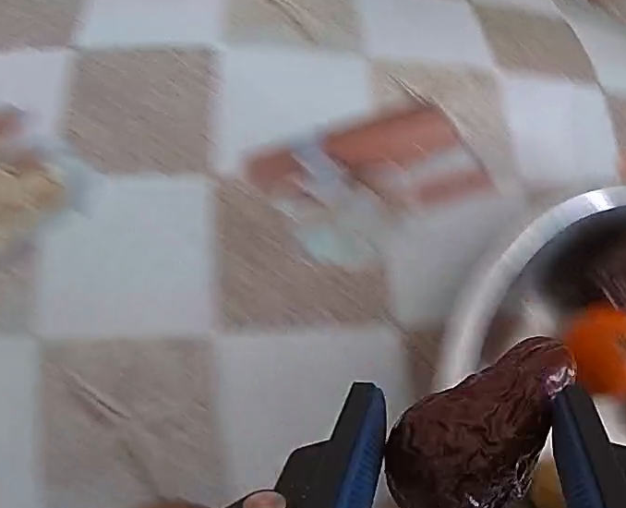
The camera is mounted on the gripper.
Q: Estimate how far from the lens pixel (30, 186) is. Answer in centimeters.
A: Pixel (30, 186) sits about 20 cm away.
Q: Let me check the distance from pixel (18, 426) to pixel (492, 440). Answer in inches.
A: Close to 6 in.
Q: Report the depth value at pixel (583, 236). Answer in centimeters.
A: I'd estimate 22 cm.
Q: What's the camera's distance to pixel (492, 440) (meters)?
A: Close to 0.11 m.
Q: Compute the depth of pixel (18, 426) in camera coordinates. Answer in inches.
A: 7 in, roughly.
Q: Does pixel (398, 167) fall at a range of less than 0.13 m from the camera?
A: no
